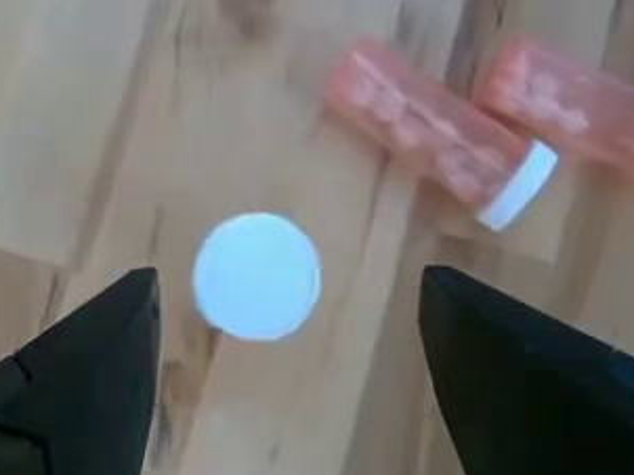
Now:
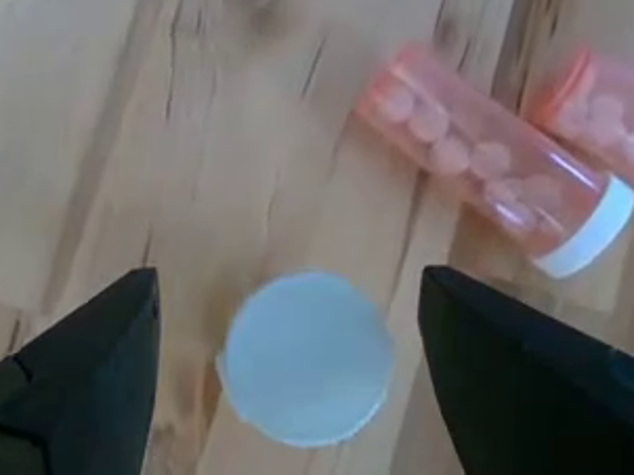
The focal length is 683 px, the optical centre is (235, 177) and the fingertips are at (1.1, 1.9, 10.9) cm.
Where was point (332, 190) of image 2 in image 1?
[310, 168]
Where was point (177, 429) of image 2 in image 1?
[184, 364]
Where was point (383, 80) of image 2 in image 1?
[350, 73]
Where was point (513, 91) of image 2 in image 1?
[464, 77]
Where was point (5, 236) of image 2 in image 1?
[45, 206]
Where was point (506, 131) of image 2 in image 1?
[455, 111]
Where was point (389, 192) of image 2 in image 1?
[358, 169]
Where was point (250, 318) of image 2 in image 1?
[220, 248]
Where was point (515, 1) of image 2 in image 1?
[465, 1]
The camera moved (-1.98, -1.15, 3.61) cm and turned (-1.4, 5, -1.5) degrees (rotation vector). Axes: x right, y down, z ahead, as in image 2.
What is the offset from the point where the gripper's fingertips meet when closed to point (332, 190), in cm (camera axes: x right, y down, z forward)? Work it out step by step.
Same point in image 1: (310, 168)
Lens distortion: small
Corrected for the turn = (310, 168) rotated by (1.4, -5, 1.5) degrees = (251, 153)
Shift in x = 251 - 332 = -81 px
Pixels from centre = 251 - 235 = 16 px
Depth = (focal length · move right - pixels from centre · move ahead) / shift = (683 · (-1.98) - 16 · 3.61) / (-81) = (-1352.34 - 57.76) / (-81) = -1410.1 / (-81) = 17.4 cm
Right of the camera = (x - centre x) · depth / focal length = (332 - 235) · 17.4 / 683 = 2.5 cm
Down from the camera = (y - centre y) · depth / focal length = (190 - 177) · 17.4 / 683 = 0.3 cm
Offset = (right, down, depth) - fingertips = (2.5, 0.3, 17.4) - (1.1, 1.9, 10.9) = (1.4, -1.6, 6.5) cm
Would closing now pinch that exact spot? no
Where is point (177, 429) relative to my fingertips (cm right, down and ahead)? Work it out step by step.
Same point in image 1: (184, 364)
Lens distortion: small
Corrected for the turn = (184, 364) rotated by (1.4, -5, 1.5) degrees = (119, 346)
Shift in y = 346 - 429 = -83 px
Pixels from centre = 346 - 177 = 169 px
Depth = (focal length · move down - pixels from centre · move ahead) / shift = (683 · (-1.15) - 169 · 3.61) / (-83) = (-785.45 - 610.09) / (-83) = -1395.54 / (-83) = 16.8 cm
Right of the camera = (x - centre x) · depth / focal length = (177 - 235) · 16.8 / 683 = -1.4 cm
Down from the camera = (y - centre y) · depth / focal length = (429 - 177) · 16.8 / 683 = 6.2 cm
Offset = (right, down, depth) - fingertips = (-1.4, 6.2, 16.8) - (1.1, 1.9, 10.9) = (-2.5, 4.3, 5.9) cm
Would closing now pinch that exact spot? no
